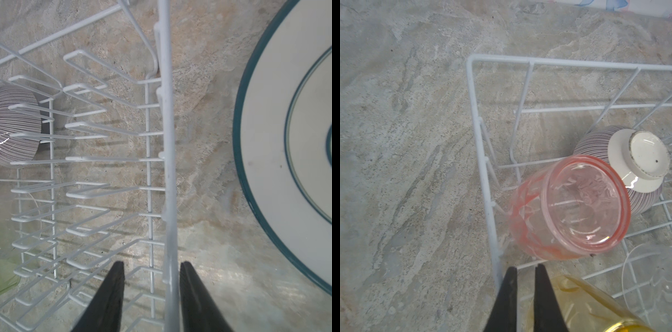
how far away is the surface at (x=462, y=64) from the camera in this shot
a: 98.9 cm b: 27.8 cm c: 42.5 cm d: 64.8 cm
Answer: b
What is the depth value of the surface at (x=365, y=176)?
a: 21.2 cm b: 9.8 cm
Answer: a
what depth is the surface at (x=395, y=83) at
a: 25.2 cm b: 15.2 cm c: 42.0 cm
Answer: a
The surface at (x=499, y=24): how much farther than the surface at (x=464, y=267)?
a: 6.3 cm b: 23.0 cm c: 43.9 cm d: 12.1 cm
Answer: d
The surface at (x=390, y=311) closer than 10 cm to the lens?
a: No b: Yes
Answer: a
Checking: how far is the surface at (x=350, y=195) from my camera right now?
a: 117.5 cm b: 65.6 cm c: 20.4 cm d: 36.6 cm
Answer: c
